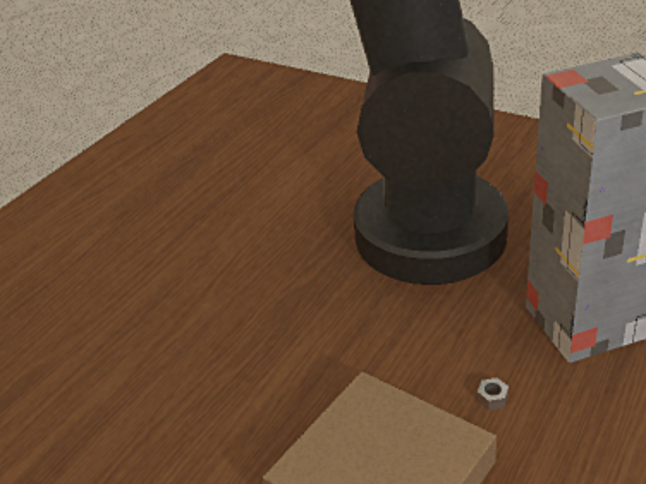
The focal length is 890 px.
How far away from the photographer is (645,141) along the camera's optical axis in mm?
536

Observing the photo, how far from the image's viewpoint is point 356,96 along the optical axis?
0.983 metres

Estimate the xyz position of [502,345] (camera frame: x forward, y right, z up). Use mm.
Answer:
(660, 135, -78)

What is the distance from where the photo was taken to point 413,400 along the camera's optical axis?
1.931 feet

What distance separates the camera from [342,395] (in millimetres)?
598

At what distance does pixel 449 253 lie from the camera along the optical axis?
700 mm

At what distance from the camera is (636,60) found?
1.866 ft

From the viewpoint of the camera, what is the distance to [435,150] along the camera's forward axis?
25.61 inches

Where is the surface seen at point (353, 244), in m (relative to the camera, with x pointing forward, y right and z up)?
(0.773, 0.027, -0.002)

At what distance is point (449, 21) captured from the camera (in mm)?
621

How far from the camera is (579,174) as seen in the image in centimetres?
55.1
